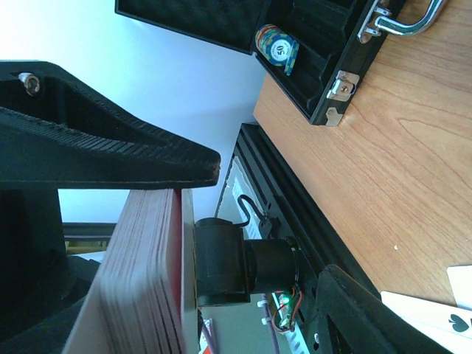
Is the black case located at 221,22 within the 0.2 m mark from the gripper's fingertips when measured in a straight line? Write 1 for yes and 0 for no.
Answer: 0
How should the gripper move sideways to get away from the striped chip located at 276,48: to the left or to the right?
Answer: left
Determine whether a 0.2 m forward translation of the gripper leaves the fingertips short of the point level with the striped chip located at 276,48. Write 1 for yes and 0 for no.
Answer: 1
